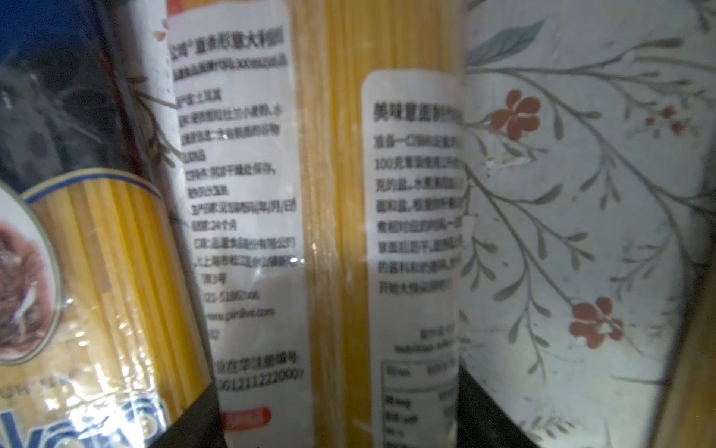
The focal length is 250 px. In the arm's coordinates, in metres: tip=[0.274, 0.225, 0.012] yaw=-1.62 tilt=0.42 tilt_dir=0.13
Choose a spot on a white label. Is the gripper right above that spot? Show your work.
White label: at (411, 100)
Spot straight below the gripper: (342, 361)
Gap right in the picture ≈ 0.019 m
Gap up in the picture ≈ 0.078 m
Picture right, in the arm's axes = (cos(yaw), sin(yaw)) = (cos(-1.62), sin(-1.62)) = (-0.049, -0.999)
Picture up, in the arm's axes = (-sin(yaw), cos(yaw)) = (0.999, -0.049)
Move = gap right × picture right + gap up × picture up = 0.019 × (-0.049, -0.999) + 0.078 × (0.999, -0.049) = (0.077, -0.023) m
Goal = tip + move = (0.274, 0.225) + (0.077, -0.023) = (0.351, 0.202) m
Distance to move = √(0.077² + (-0.023)²) = 0.080 m
Lined up (within 0.02 m)? 0.080 ≥ 0.02, so no
